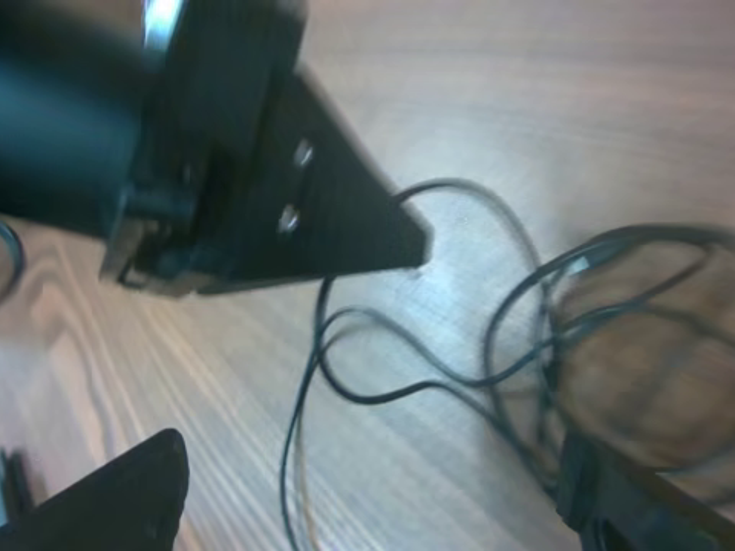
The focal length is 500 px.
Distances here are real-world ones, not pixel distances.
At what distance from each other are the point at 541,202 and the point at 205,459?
0.275 meters

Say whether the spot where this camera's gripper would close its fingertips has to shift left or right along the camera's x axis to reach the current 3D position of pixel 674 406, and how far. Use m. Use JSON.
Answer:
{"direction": "right", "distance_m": 0.120}

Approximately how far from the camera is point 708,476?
0.586 feet

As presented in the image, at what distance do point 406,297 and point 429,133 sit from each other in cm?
11.5

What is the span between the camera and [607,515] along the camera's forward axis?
7.9cm

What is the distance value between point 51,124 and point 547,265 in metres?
0.212

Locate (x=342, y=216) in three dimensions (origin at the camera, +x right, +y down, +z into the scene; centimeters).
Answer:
(-0.8, -1.8, 15.6)

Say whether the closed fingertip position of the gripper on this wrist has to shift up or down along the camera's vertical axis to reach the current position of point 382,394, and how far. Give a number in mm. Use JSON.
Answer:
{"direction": "down", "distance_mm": 32}

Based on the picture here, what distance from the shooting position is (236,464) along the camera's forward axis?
324 millimetres

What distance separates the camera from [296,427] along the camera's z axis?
1.002ft

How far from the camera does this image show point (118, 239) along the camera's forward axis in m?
0.121

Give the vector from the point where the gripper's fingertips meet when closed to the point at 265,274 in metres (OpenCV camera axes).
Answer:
(-0.031, -0.035, 0.045)

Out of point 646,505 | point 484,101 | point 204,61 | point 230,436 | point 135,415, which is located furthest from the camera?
point 135,415

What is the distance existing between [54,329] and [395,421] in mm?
483

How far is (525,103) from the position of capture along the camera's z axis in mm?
291

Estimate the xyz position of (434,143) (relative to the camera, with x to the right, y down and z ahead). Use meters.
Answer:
(0.044, -0.087, 0.324)

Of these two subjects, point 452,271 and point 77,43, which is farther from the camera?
point 452,271

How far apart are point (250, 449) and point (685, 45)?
1.110 feet

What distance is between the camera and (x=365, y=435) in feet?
0.899

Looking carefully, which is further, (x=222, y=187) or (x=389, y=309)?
(x=389, y=309)

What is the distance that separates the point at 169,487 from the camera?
0.087 meters

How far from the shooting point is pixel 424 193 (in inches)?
12.32

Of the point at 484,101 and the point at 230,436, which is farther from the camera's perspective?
the point at 230,436

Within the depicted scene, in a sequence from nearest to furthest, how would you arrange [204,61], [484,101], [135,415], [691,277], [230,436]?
[204,61] < [691,277] < [484,101] < [230,436] < [135,415]

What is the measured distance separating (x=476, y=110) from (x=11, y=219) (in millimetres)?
263

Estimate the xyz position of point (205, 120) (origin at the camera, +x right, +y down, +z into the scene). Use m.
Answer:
(-0.038, -0.036, 0.117)

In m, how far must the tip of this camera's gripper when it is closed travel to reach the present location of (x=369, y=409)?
0.188
